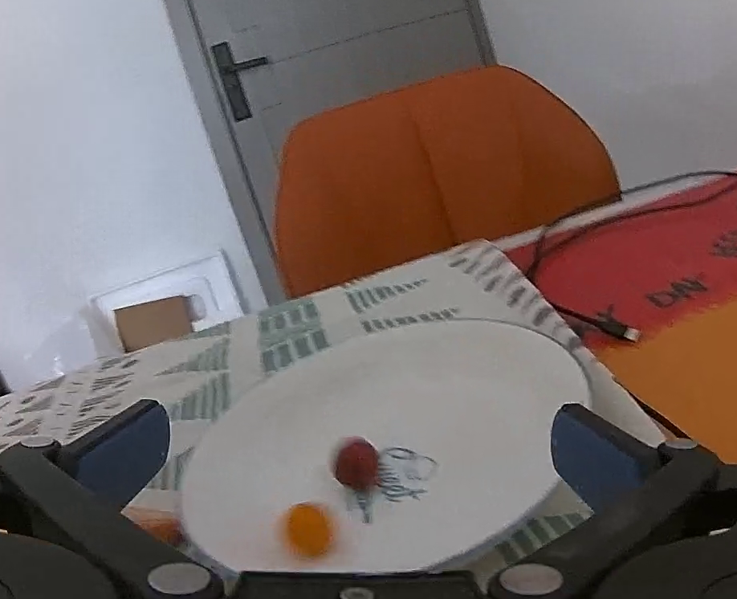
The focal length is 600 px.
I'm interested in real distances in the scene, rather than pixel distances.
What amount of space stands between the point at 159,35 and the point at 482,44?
0.963 m

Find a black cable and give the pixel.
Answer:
(610, 326)

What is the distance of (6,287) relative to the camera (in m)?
1.705

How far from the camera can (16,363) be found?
178.4 cm

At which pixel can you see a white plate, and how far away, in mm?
[421, 376], 351 mm

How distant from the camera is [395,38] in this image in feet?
5.360

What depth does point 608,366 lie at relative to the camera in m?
0.340

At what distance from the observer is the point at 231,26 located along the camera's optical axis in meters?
1.558

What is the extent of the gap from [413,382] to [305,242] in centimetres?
44.3

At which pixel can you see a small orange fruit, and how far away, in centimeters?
[310, 530], 25.5 centimeters

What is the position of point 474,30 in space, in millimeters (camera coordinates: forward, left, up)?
(1654, -321, 804)

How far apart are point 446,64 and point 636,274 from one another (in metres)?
1.414

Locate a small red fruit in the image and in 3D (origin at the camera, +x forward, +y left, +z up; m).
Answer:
[358,462], at (0.295, 0.005, -0.082)

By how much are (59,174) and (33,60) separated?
0.368 m

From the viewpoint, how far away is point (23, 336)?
69.38 inches

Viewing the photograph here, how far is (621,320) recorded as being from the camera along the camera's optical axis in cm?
38.2

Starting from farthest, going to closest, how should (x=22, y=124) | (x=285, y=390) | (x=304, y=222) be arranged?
(x=22, y=124)
(x=304, y=222)
(x=285, y=390)

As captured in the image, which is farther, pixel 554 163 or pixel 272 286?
pixel 272 286

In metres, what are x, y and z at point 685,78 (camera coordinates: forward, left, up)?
(0.857, -0.535, 0.363)

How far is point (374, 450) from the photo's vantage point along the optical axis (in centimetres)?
30.5

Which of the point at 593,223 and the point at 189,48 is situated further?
the point at 189,48
